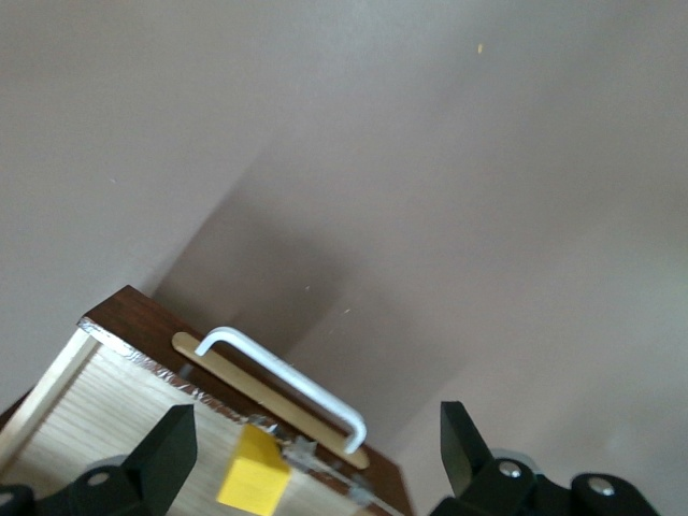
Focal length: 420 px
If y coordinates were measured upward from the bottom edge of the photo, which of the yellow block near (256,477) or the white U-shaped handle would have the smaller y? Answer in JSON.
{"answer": "the yellow block"}
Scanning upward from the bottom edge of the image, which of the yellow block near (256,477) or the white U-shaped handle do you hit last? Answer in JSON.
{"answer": "the white U-shaped handle"}
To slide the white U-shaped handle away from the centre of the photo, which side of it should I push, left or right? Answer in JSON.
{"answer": "right"}
